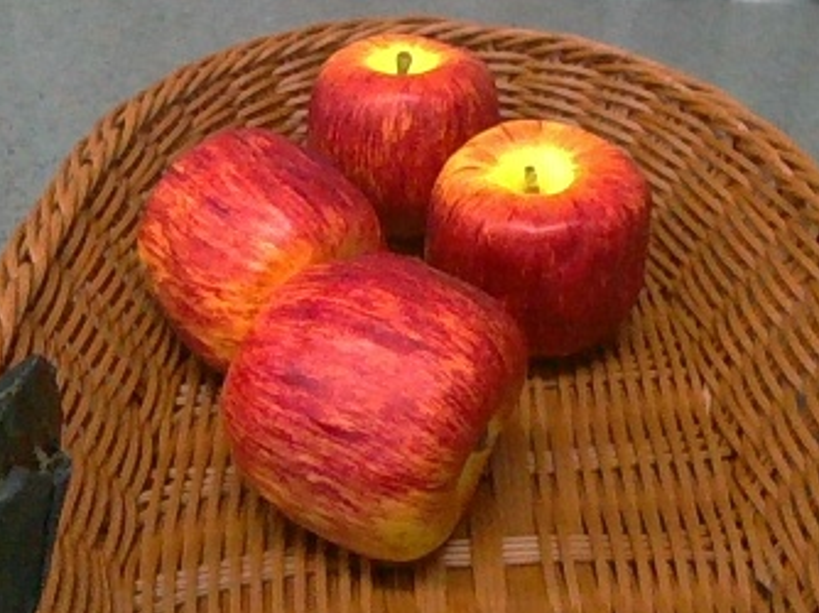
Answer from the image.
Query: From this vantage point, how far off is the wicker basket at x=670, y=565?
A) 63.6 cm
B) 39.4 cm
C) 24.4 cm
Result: C)
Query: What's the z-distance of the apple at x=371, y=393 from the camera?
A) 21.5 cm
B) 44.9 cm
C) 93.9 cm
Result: A)
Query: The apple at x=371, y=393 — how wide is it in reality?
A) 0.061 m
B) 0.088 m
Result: A)
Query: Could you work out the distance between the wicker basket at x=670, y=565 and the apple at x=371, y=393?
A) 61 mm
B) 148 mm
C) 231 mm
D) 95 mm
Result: D)
